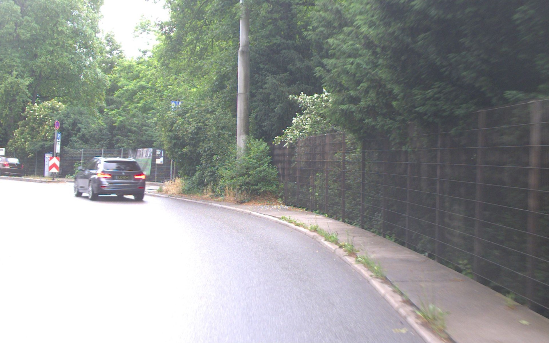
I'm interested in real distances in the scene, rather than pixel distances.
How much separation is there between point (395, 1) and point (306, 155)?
51.8 ft

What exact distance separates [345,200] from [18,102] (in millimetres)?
50833

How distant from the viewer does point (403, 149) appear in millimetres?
16027

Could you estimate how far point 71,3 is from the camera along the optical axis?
232ft

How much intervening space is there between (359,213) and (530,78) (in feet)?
28.3

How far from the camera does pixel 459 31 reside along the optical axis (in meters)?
10.9

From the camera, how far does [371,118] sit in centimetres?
1557

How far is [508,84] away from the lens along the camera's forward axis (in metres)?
10.7

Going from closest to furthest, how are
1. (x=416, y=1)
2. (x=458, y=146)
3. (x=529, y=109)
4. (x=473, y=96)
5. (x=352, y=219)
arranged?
(x=529, y=109) < (x=416, y=1) < (x=473, y=96) < (x=458, y=146) < (x=352, y=219)

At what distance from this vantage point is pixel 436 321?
834 centimetres

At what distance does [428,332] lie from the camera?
8375 mm

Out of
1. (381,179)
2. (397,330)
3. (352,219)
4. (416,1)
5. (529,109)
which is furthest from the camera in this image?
(352,219)

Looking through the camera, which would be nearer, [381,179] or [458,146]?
[458,146]

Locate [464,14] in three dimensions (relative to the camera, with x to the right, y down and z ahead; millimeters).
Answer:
(1903, -1515, 9714)

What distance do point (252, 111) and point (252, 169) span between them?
1.97m

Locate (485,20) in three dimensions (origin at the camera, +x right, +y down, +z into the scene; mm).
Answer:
(2110, -1454, 9719)

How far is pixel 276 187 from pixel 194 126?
622 centimetres

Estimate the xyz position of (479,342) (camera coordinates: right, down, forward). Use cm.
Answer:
(160, 134, 757)

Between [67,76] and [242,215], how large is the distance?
185 ft

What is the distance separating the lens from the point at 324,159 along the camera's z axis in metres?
24.1

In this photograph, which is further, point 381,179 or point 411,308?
point 381,179

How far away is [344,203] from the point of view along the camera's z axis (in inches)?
968

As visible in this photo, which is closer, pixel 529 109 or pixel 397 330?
pixel 397 330
